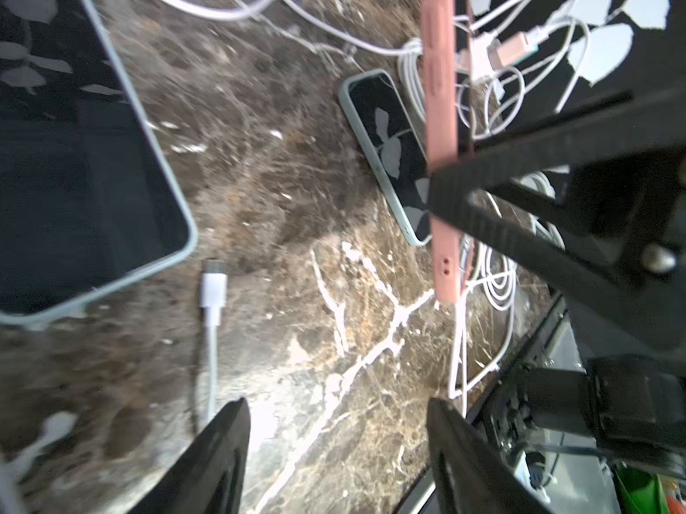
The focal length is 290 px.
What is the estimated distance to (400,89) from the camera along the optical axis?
30.7 cm

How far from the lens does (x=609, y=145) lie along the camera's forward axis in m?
0.074

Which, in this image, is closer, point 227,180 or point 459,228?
point 459,228

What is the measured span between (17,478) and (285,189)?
0.161 metres

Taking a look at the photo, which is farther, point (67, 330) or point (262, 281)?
point (262, 281)

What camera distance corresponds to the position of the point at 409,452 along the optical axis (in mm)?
227

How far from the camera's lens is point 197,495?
0.064m

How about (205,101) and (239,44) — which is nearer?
(205,101)

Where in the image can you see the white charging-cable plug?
(213, 289)

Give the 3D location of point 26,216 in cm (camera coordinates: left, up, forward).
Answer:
(11.7, 1.4, 10.3)

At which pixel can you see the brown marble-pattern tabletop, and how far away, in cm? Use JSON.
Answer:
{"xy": [289, 199], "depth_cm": 18.8}

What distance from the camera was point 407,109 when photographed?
309mm

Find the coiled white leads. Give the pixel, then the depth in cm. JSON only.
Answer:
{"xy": [499, 276], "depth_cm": 36.3}

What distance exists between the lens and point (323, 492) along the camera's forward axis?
0.173 meters

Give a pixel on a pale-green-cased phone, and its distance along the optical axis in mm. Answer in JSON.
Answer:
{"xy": [43, 177], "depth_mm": 107}

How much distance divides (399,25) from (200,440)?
1.325 ft

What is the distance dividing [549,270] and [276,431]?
149 millimetres

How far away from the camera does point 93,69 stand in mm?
122

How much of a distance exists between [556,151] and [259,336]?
0.150 m

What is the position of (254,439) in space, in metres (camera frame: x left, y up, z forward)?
(0.046, -0.089, 0.151)

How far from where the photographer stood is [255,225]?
170 mm
